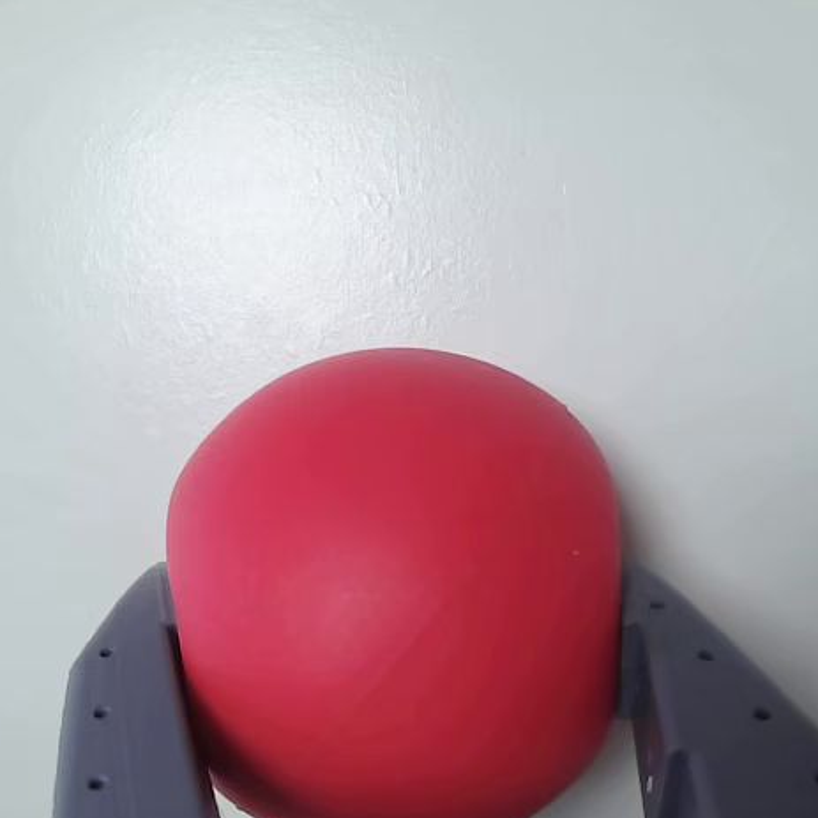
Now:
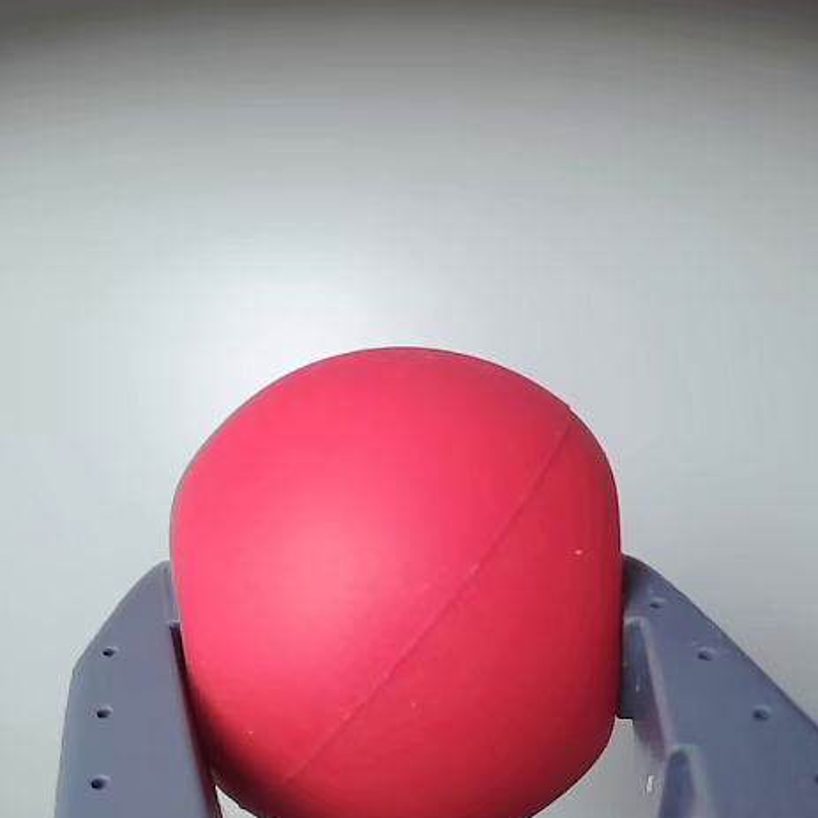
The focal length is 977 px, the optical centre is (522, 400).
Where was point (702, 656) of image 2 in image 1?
on the gripper
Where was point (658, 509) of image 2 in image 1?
[804, 282]
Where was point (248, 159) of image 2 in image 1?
out of view
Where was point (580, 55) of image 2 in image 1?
out of view
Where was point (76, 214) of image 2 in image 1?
out of view
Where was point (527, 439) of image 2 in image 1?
moved
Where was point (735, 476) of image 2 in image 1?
out of view
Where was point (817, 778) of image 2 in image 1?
on the gripper
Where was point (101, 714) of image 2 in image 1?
on the gripper
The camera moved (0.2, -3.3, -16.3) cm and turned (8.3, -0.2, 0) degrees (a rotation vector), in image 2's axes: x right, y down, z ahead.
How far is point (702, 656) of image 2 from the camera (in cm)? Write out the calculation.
Match in image 1: it moves with the camera, so can't triangulate
Estimated depth ≈ 10.9 cm
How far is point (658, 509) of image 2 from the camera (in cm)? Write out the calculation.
Match in image 1: (804, 282)
Lens distortion: too large to triangulate
Estimated depth ≈ 31.4 cm
